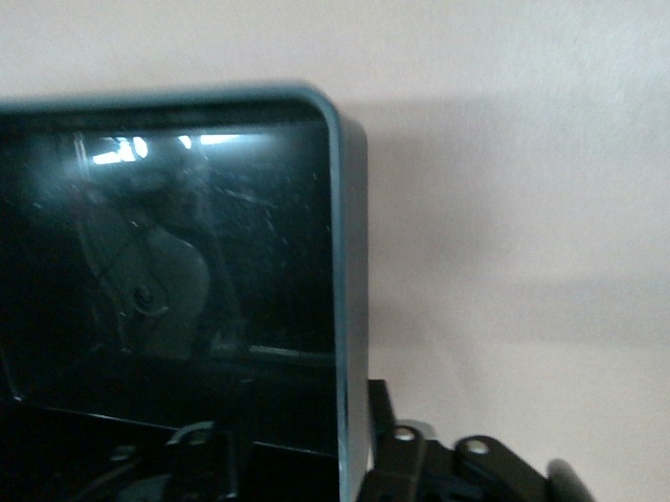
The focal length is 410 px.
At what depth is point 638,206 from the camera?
0.190 m

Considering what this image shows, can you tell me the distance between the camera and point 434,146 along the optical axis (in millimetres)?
204

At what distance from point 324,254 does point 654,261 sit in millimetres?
165

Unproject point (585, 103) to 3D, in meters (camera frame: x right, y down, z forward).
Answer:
(0.113, -0.068, 0.183)

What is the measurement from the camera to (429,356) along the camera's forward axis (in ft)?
0.784

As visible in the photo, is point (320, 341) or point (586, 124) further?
point (320, 341)

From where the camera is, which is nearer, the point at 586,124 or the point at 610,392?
the point at 586,124

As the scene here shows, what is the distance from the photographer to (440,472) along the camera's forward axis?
0.105 meters

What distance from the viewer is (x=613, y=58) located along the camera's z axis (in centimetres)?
17.5

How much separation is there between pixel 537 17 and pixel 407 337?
0.566 feet

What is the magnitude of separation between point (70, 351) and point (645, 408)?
36.6 cm

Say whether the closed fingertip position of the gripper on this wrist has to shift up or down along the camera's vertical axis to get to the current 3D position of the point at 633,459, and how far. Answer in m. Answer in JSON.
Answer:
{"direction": "down", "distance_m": 0.058}

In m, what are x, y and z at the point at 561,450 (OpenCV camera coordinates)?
(0.132, 0.117, 0.236)

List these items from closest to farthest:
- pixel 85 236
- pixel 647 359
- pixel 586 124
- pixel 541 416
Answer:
pixel 586 124
pixel 647 359
pixel 541 416
pixel 85 236

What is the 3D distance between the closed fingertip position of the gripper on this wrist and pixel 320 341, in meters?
0.083

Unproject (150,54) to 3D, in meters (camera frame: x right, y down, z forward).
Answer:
(-0.105, -0.111, 0.225)

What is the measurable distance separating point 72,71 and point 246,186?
13.0cm

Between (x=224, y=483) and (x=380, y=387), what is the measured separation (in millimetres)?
62

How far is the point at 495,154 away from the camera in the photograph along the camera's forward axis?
198 mm

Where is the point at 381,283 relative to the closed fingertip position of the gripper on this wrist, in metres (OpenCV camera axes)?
(0.036, -0.042, 0.069)

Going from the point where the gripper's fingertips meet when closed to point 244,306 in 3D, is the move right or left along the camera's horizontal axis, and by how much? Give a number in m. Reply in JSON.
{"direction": "left", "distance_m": 0.047}

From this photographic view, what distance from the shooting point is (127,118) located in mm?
213

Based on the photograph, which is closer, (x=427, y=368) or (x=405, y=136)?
(x=405, y=136)

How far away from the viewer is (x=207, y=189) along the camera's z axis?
233 mm

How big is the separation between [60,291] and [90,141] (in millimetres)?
114

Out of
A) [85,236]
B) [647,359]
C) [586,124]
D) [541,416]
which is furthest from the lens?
[85,236]

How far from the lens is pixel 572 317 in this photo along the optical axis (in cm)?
21.2
